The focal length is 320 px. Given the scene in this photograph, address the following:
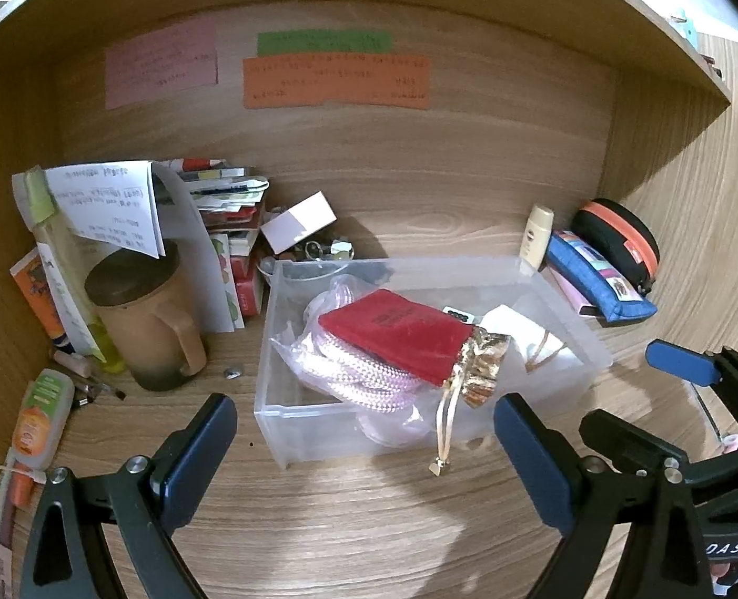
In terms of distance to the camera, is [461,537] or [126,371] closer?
[461,537]

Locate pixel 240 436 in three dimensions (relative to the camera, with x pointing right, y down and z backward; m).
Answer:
(-0.099, 0.106, -0.220)

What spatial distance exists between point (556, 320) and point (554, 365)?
7.4 centimetres

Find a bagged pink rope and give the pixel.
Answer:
[365, 381]

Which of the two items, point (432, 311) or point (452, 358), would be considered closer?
point (452, 358)

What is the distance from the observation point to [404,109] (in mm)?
320

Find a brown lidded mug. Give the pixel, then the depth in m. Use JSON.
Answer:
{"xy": [147, 318], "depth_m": 0.195}

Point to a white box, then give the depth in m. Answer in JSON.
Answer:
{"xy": [300, 220], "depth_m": 0.305}

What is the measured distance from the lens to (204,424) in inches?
3.26

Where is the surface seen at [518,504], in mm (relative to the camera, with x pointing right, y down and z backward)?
(107, 145, -178)

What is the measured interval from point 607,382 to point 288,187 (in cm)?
41.9

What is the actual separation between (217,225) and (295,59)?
0.198 meters

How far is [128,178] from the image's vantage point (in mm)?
147

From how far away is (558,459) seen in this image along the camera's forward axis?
6.6 centimetres

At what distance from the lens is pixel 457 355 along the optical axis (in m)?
0.154

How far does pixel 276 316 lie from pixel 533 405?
204 millimetres

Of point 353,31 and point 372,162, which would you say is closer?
point 353,31

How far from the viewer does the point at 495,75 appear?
303 mm

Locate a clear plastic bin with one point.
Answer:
(313, 433)

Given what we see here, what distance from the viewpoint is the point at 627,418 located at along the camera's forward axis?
0.745ft

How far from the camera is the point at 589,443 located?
0.104 metres
